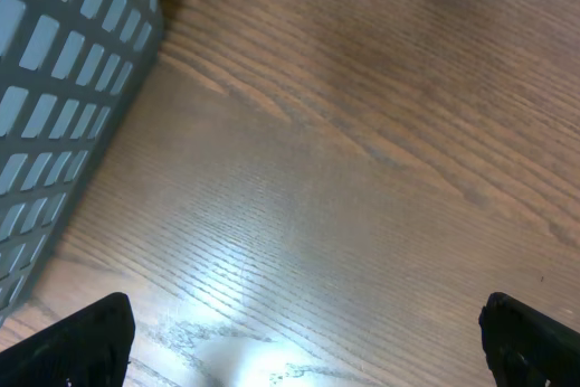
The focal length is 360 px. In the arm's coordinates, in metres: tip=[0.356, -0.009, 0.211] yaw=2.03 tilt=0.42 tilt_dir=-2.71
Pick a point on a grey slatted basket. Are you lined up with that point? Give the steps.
Grey slatted basket: at (50, 45)
Spot straight below the gripper: (299, 217)
Offset right in the picture ≈ -0.123 m
Offset up in the picture ≈ 0.100 m
Picture right, in the arm's axes = (cos(yaw), sin(yaw)) = (cos(2.03), sin(2.03)) = (-0.443, 0.896)
Picture up, in the arm's axes = (-sin(yaw), cos(yaw)) = (-0.896, -0.443)
Move = offset right · picture right + offset up · picture up = -0.123 · (-0.443, 0.896) + 0.100 · (-0.896, -0.443) = (-0.035, -0.155) m
New position = tip + move = (0.356, -0.009) + (-0.035, -0.155) = (0.321, -0.164) m
Distance to move = √((-0.035)² + (-0.155)²) = 0.159 m
Lined up (within 0.02 m)? 0.159 ≥ 0.02, so no
